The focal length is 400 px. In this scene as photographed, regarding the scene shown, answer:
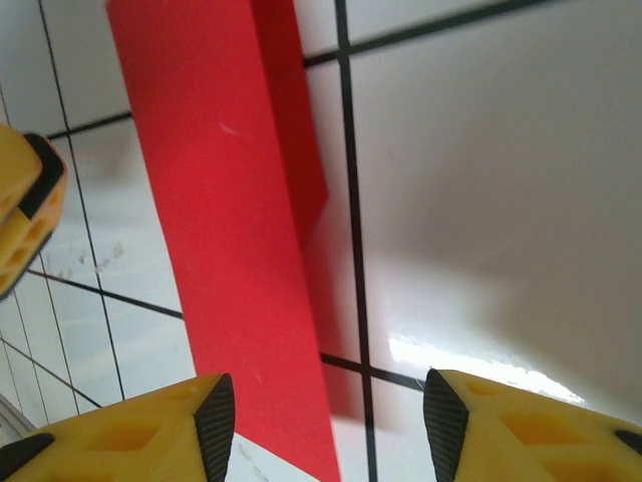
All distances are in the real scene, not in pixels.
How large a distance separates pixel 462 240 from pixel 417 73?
4.5cm

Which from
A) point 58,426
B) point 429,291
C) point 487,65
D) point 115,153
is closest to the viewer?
point 58,426

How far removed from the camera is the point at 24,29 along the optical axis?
0.786 feet

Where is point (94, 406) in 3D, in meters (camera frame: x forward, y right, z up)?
(0.314, -0.181, -0.129)

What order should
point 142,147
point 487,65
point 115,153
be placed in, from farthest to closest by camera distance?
point 115,153
point 142,147
point 487,65

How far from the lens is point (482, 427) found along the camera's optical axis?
6.4 cm

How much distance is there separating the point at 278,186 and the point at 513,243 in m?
0.069

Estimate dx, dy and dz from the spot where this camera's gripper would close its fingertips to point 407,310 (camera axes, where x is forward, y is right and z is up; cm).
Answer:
(2.6, 2.4, 1.5)

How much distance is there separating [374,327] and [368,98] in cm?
7.0

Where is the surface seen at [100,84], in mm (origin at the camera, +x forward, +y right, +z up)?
(199, -112, 81)

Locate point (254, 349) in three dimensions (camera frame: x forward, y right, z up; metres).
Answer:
(0.153, -0.026, -0.040)

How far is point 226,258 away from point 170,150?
51mm

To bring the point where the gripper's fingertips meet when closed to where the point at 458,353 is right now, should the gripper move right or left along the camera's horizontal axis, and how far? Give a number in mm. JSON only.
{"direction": "right", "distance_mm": 37}

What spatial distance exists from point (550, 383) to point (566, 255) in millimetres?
33

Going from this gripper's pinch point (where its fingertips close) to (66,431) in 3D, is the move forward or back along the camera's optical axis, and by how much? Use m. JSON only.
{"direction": "back", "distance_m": 0.028}

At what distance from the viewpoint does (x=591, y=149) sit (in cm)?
8.3

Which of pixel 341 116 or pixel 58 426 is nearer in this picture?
pixel 58 426

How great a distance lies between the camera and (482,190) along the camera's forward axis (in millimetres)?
99

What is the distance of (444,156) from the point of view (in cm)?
10.3

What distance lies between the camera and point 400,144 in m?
0.109

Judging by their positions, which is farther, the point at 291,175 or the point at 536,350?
the point at 291,175

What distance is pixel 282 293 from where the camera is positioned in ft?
0.443

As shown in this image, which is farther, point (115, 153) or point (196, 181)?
point (115, 153)

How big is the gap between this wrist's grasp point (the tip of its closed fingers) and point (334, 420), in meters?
0.064

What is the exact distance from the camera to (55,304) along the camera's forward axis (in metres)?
0.318

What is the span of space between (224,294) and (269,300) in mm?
27

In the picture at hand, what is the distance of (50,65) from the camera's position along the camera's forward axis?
22.9 cm
